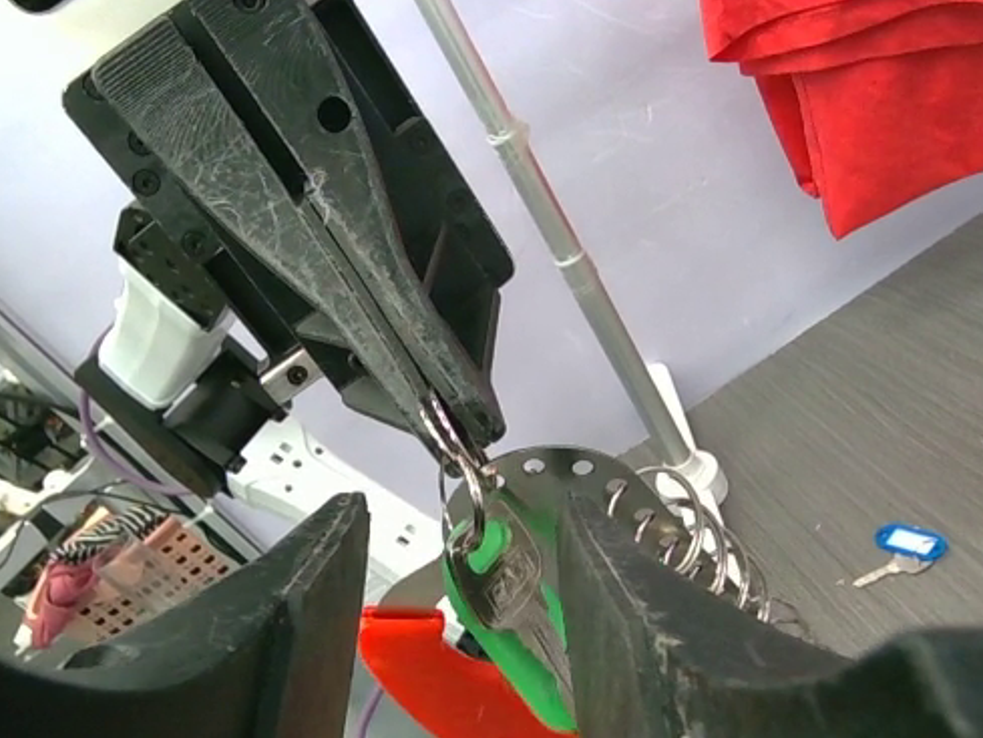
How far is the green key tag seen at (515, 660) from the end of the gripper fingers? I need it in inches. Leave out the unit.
1.1
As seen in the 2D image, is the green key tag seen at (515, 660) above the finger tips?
no
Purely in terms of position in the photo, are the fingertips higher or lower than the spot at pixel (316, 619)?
higher
